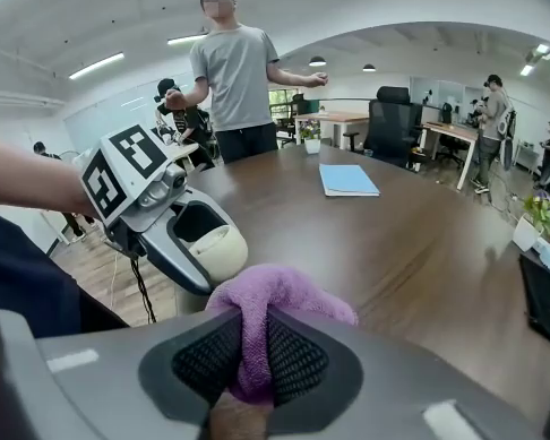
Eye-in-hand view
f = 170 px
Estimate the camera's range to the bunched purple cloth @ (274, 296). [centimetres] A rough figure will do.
10cm
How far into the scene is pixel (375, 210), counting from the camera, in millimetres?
383mm
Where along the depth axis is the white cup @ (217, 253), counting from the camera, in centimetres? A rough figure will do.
17cm
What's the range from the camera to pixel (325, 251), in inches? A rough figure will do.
12in
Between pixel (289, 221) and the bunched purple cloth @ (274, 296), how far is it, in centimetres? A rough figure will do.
29cm
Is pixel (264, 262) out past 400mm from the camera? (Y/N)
N
